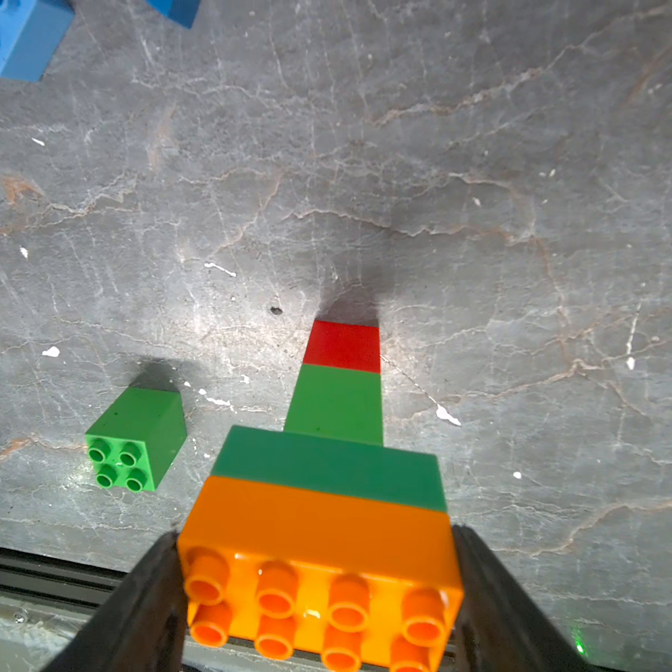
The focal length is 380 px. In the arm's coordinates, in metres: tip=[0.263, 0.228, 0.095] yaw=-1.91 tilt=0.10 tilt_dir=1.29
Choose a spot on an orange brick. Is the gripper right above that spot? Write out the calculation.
Orange brick: pixel (318, 524)
Going straight down, the gripper lands at: (320, 550)
Offset right in the picture ≈ 0.000 m
Offset up in the picture ≈ 0.010 m
Picture right, in the arm's axes = (cos(yaw), sin(yaw)) = (cos(-1.91), sin(-1.91)) = (-0.333, -0.943)
Picture up, in the arm's axes = (-sin(yaw), cos(yaw)) = (0.943, -0.333)
Move = offset right * picture right + offset up * picture up = 0.000 * (-0.333, -0.943) + 0.010 * (0.943, -0.333) = (0.009, -0.003) m
New position = tip + move = (0.263, 0.228) + (0.009, -0.003) = (0.272, 0.225) m
Distance to move = sqrt(0.009^2 + (-0.003)^2) = 0.009 m
Lined up (within 0.02 m)? 0.009 < 0.02, so yes
